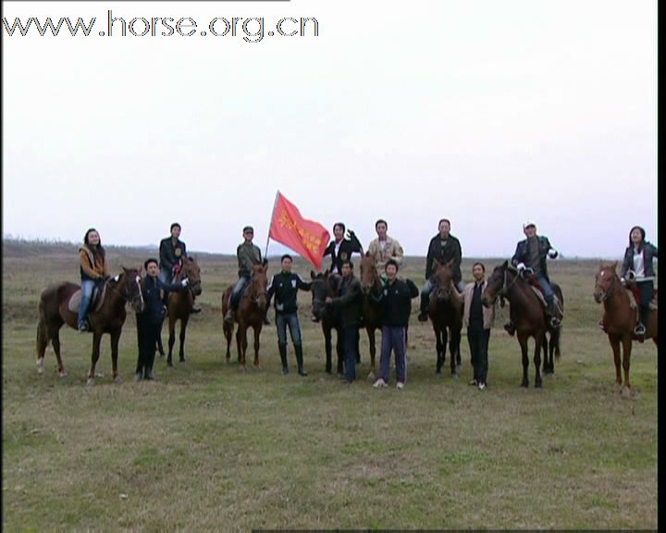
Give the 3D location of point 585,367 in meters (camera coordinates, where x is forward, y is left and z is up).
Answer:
(12.74, -5.20, -2.09)

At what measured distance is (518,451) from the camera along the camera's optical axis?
7.04 metres

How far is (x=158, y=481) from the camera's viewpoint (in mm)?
6094

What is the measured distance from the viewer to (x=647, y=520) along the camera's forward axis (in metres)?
5.12

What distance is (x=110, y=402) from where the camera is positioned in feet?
30.9

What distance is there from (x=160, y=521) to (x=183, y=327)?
8793 millimetres

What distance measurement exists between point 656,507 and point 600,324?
5176 mm

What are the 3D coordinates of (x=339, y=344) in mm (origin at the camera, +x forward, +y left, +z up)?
(12125, -118, -1535)

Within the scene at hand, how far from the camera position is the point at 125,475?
626 centimetres

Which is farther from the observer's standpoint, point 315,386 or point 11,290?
point 11,290

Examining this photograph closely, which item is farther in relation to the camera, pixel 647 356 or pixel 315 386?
pixel 647 356

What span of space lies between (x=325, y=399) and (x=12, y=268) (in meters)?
38.7

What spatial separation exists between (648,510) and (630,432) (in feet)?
8.66

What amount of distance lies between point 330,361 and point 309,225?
9.55ft

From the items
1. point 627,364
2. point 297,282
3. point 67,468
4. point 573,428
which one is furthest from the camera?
point 297,282

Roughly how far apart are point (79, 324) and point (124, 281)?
119 centimetres

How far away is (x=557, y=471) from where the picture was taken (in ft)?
21.0

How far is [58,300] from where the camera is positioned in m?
11.7

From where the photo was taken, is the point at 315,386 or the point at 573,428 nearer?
the point at 573,428

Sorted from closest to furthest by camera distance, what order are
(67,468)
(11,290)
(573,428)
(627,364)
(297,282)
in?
(67,468) → (573,428) → (627,364) → (297,282) → (11,290)

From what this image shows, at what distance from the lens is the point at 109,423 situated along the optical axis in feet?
26.8

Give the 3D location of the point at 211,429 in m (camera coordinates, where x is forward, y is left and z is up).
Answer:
(7.93, 1.56, -2.10)

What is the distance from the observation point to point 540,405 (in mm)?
9273
